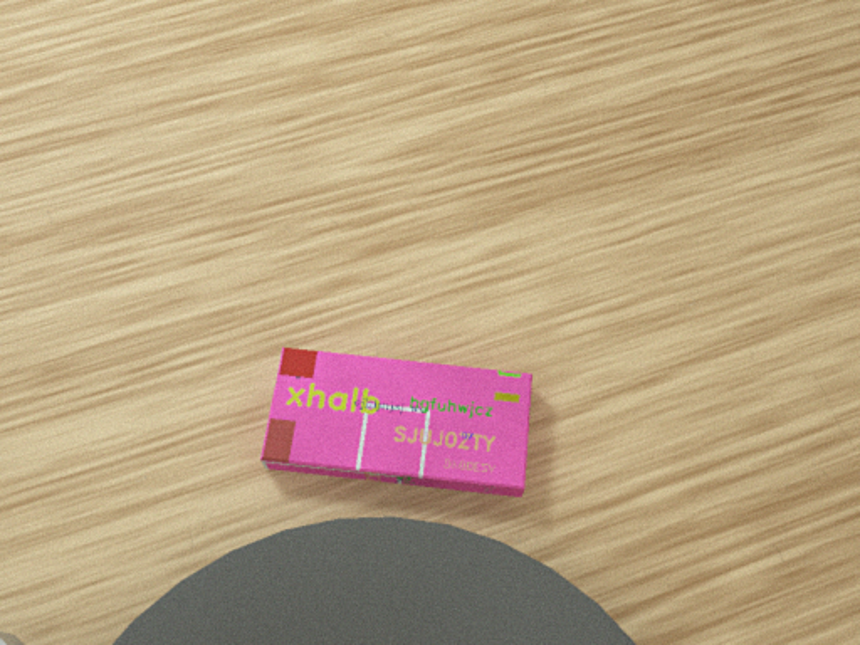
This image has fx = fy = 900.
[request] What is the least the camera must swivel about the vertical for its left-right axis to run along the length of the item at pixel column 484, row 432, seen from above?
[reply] 6 deg
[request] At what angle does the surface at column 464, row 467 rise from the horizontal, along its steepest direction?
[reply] 0 deg
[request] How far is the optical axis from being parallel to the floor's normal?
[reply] 25 deg
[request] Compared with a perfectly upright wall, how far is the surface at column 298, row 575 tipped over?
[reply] 77 deg
